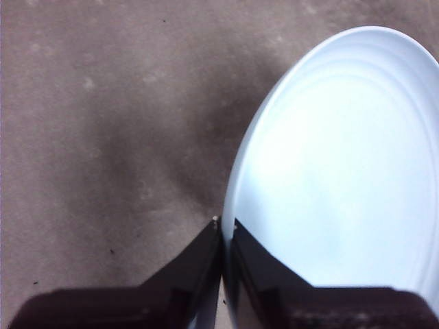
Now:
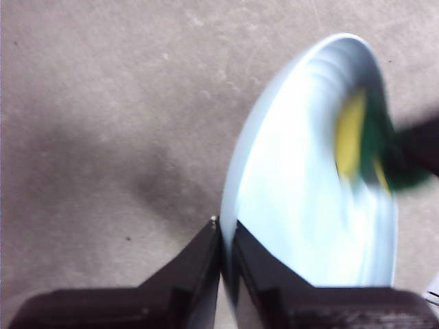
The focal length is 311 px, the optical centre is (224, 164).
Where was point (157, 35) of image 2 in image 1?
[274, 20]
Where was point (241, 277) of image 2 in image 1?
on the gripper
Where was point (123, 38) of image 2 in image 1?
[246, 21]
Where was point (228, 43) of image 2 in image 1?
[337, 30]
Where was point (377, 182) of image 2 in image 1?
out of view
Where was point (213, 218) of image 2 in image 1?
on the gripper
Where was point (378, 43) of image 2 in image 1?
out of view
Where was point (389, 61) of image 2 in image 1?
out of view
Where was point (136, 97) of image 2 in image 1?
[252, 72]
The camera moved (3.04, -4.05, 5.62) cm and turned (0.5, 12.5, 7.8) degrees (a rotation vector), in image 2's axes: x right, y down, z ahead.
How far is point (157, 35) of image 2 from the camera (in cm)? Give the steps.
In image 1: (274, 20)
Lens distortion: small
Corrected for the turn = (274, 20) rotated by (-0.5, -12.5, -7.8) degrees = (186, 23)
Disparity in x = 186 - 157 = 29 px
Pixels from centre = 186 - 224 = -38 px
Depth = (focal length · move right - pixels from centre · move ahead) / disparity = (311 · 3.04 - (-38) · 5.62) / 29 = (945.44 - (-213.56)) / 29 = 1159 / 29 = 40.0 cm
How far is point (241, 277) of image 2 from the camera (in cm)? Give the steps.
In image 1: it moves with the camera, so can't triangulate
Depth by eye ≈ 9.3 cm
